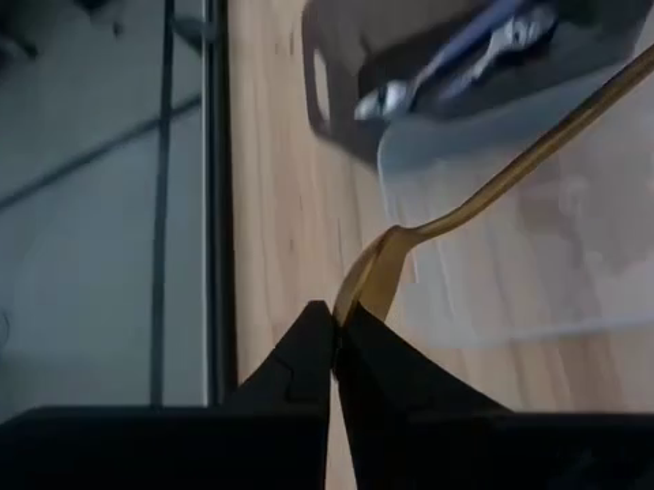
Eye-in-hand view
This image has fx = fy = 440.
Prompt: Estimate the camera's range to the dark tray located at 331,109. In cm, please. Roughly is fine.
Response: Roughly 34 cm.

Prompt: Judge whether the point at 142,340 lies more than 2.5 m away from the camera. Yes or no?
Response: no

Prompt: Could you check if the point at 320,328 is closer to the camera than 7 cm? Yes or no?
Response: no

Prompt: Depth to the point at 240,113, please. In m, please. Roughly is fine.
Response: 0.46 m.

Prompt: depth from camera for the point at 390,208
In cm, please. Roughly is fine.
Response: I'd say 35 cm.

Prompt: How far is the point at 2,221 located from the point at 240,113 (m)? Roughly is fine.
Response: Just about 2.75 m.

